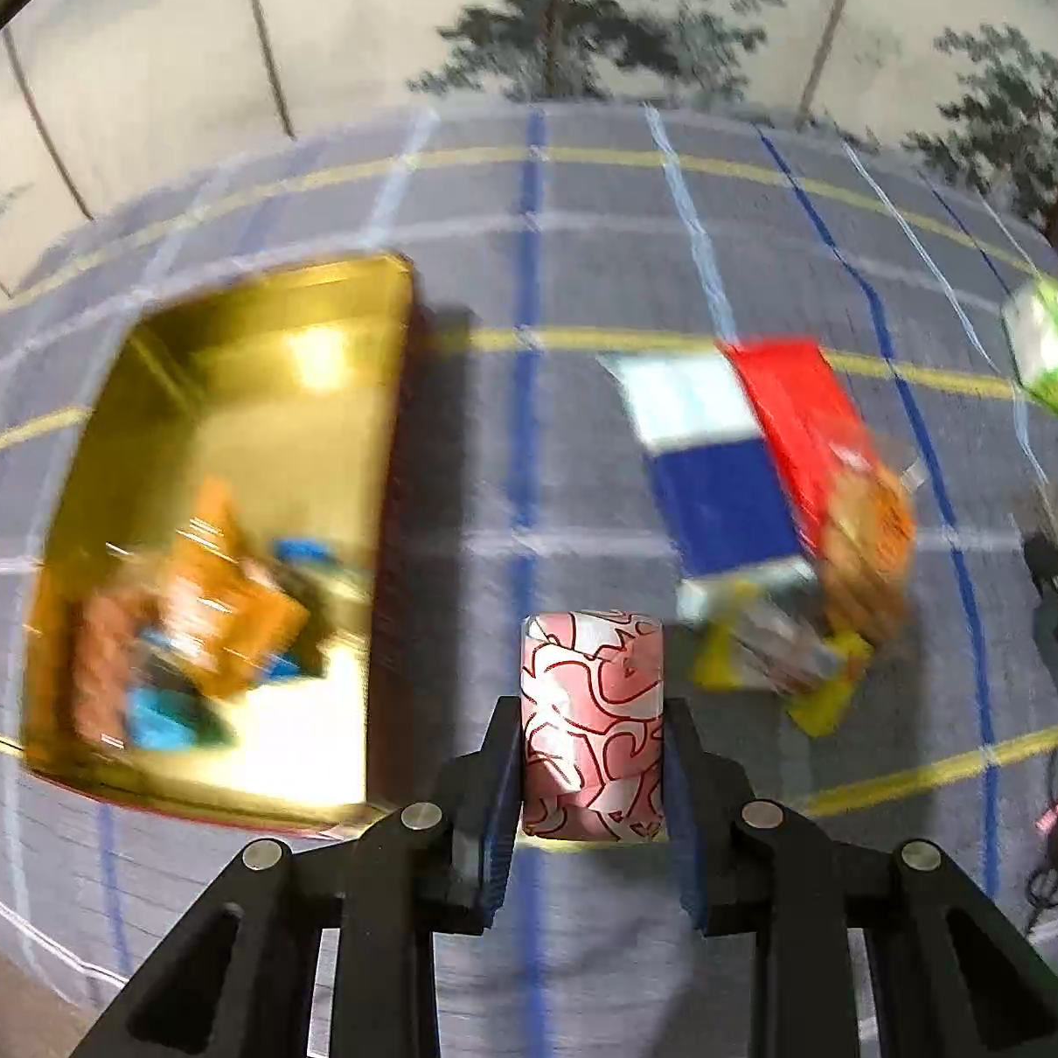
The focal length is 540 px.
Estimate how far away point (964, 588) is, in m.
0.218
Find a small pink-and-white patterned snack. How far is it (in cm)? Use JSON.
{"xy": [593, 670], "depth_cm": 11.0}
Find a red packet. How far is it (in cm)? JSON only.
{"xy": [816, 433], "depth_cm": 20.7}
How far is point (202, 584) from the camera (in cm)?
15.3
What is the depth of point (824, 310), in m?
0.273
